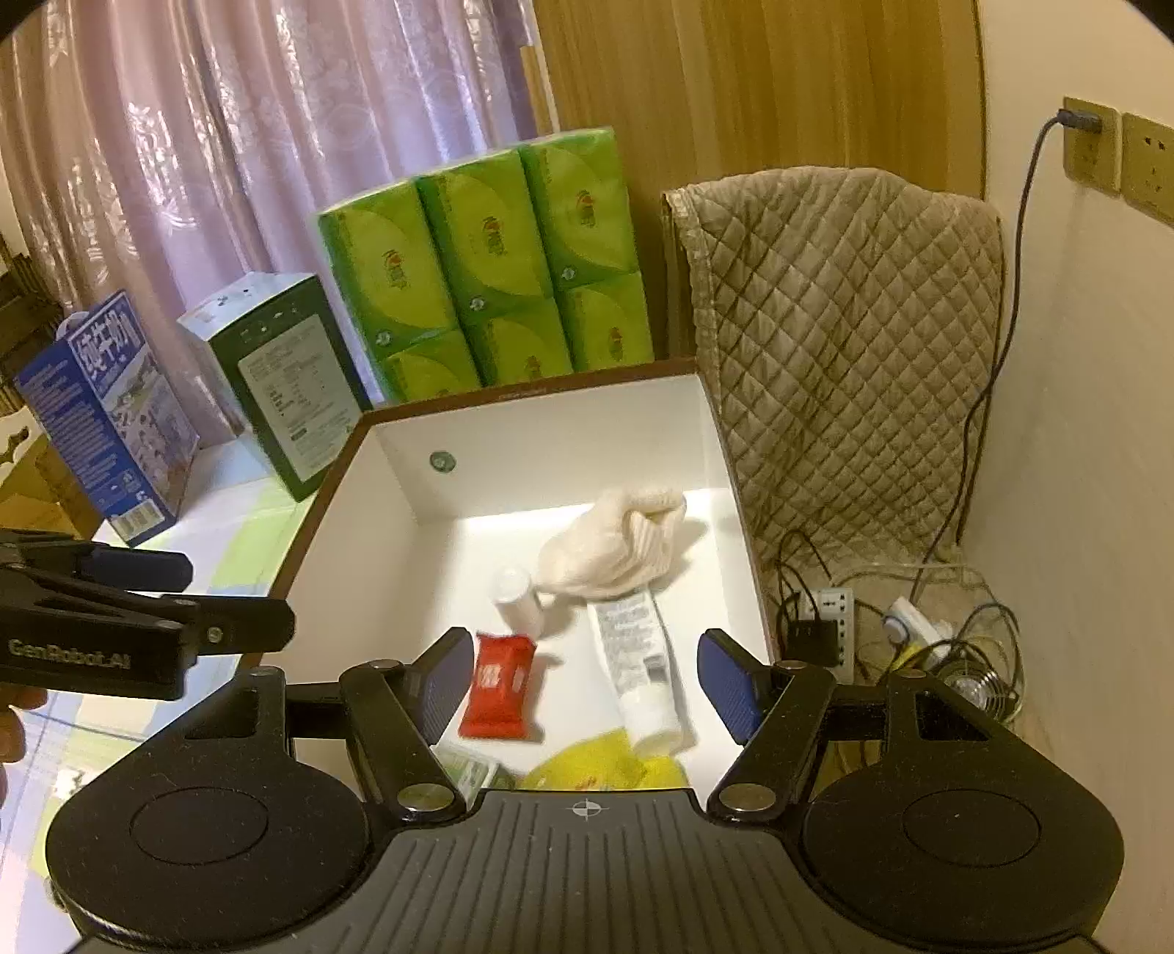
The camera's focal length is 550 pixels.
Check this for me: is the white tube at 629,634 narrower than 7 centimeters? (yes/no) Yes.
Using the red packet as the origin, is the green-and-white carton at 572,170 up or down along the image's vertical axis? Up.
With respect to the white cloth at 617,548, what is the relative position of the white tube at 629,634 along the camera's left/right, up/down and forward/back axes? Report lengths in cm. 0.8 centimeters right, 5.3 centimeters down, 0.2 centimeters back.
